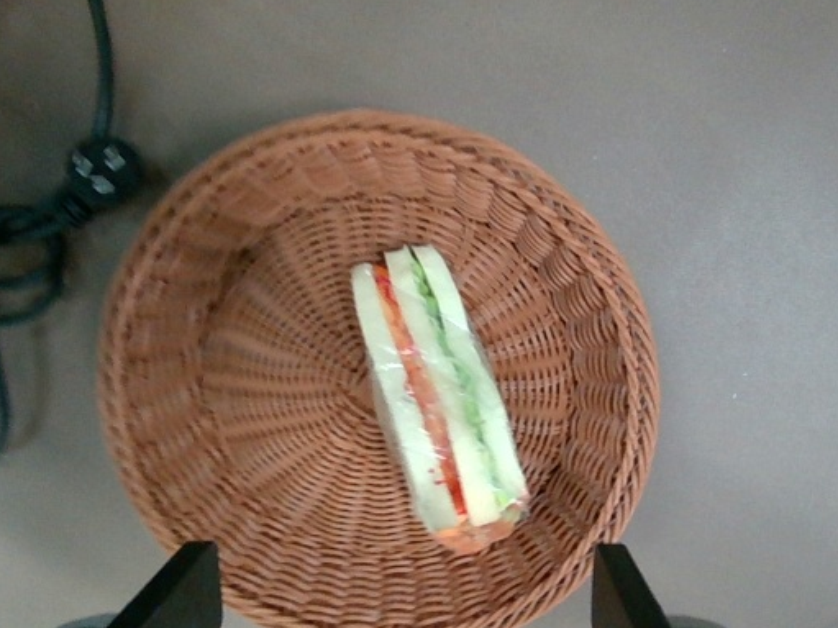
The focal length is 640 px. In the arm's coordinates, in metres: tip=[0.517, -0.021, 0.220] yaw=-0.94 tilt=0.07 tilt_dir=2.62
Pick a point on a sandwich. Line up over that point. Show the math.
Sandwich: pixel (435, 394)
Going straight down, the gripper lands at: (446, 418)
Error right in the image ≈ -0.006 m
Error up in the image ≈ 0.008 m
Image right, in the arm's axes = (cos(yaw), sin(yaw)) = (cos(-0.94), sin(-0.94)) = (0.590, -0.808)
Image up, in the arm's axes = (-sin(yaw), cos(yaw)) = (0.808, 0.590)
Move = error right * image right + error up * image up = -0.006 * (0.590, -0.808) + 0.008 * (0.808, 0.590) = (0.003, 0.010) m
Goal = tip + move = (0.517, -0.021) + (0.003, 0.010) = (0.520, -0.011) m
Distance to move = sqrt(0.003^2 + 0.010^2) = 0.010 m
Lined up to begin with (within 0.02 m)? 0.010 < 0.02, so yes
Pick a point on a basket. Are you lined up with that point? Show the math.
Basket: pixel (225, 489)
Going straight down, the gripper lands at: (446, 418)
Error right in the image ≈ -0.142 m
Error up in the image ≈ -0.072 m
Image right, in the arm's axes = (cos(yaw), sin(yaw)) = (cos(-0.94), sin(-0.94)) = (0.590, -0.808)
Image up, in the arm's axes = (-sin(yaw), cos(yaw)) = (0.808, 0.590)
Move = error right * image right + error up * image up = -0.142 * (0.590, -0.808) + (-0.072) * (0.808, 0.590) = (-0.142, 0.072) m
Goal = tip + move = (0.517, -0.021) + (-0.142, 0.072) = (0.375, 0.051) m
Distance to move = sqrt((-0.142)^2 + 0.072^2) = 0.159 m
Lined up (within 0.02 m)? 0.159 >= 0.02, so no
